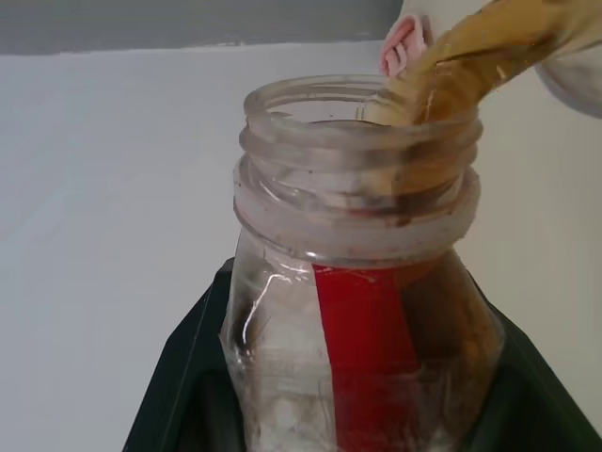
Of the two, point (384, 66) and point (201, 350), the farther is point (384, 66).
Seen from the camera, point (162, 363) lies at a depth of 2.6 in.
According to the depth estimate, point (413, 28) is 21.5 in from the camera.
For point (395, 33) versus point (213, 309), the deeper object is point (395, 33).
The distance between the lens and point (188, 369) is 2.4 in.
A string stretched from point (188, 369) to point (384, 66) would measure 23.6 in.
